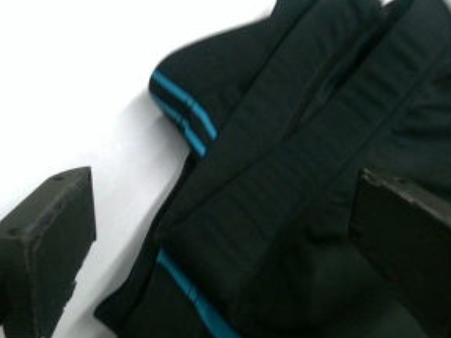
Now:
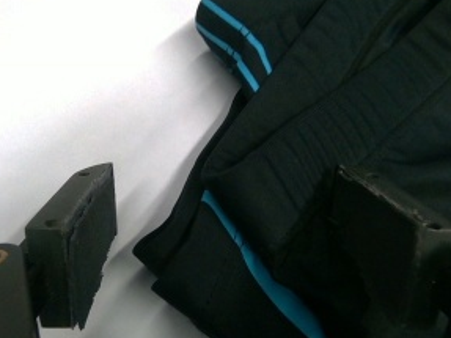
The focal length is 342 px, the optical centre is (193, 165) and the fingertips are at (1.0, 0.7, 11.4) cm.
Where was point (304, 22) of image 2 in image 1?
[244, 88]
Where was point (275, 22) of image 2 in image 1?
[217, 92]
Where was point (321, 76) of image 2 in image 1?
[263, 135]
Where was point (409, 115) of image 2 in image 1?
[346, 163]
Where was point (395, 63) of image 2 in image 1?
[329, 118]
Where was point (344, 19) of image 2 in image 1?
[281, 82]
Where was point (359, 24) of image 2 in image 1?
[295, 85]
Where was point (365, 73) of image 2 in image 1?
[303, 129]
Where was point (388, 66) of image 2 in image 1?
[324, 122]
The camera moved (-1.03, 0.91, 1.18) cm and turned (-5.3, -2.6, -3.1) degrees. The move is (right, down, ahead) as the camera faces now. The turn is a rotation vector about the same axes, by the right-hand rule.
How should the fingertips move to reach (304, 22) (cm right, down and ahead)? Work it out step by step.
Match in image 1: (244, 88)
Lens distortion: small
With the camera's turn undone = (244, 88) rotated by (5.3, 2.6, 3.1) degrees = (267, 57)
Disparity in x = 267 - 304 = -37 px
Pixels from centre = 267 - 193 = 74 px
Depth = (focal length * move right - pixels from centre * move ahead) / disparity = (342 * (-1.03) - 74 * 1.18) / (-37) = (-352.26 - 87.32) / (-37) = -439.58 / (-37) = 11.9 cm
Right of the camera = (x - centre x) * depth / focal length = (304 - 193) * 11.9 / 342 = 3.9 cm
Down from the camera = (y - centre y) * depth / focal length = (22 - 165) * 11.9 / 342 = -5.0 cm
Offset = (right, down, depth) - fingertips = (3.9, -5.0, 11.9) - (1.0, 0.7, 11.4) = (2.9, -5.7, 0.5) cm
Between the fingers? no
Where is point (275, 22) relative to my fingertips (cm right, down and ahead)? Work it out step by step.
Match in image 1: (217, 92)
Lens distortion: small
With the camera's turn undone = (217, 92) rotated by (5.3, 2.6, 3.1) degrees = (238, 60)
Disparity in y = 60 - 22 = 38 px
Pixels from centre = 60 - 165 = -105 px
Depth = (focal length * move down - pixels from centre * move ahead) / disparity = (342 * 0.91 - (-105) * 1.18) / 38 = (311.22 - (-123.9)) / 38 = 435.12 / 38 = 11.5 cm
Right of the camera = (x - centre x) * depth / focal length = (275 - 193) * 11.5 / 342 = 2.8 cm
Down from the camera = (y - centre y) * depth / focal length = (22 - 165) * 11.5 / 342 = -4.8 cm
Offset = (right, down, depth) - fingertips = (2.8, -4.8, 11.5) - (1.0, 0.7, 11.4) = (1.8, -5.5, 0.1) cm
Between the fingers? no
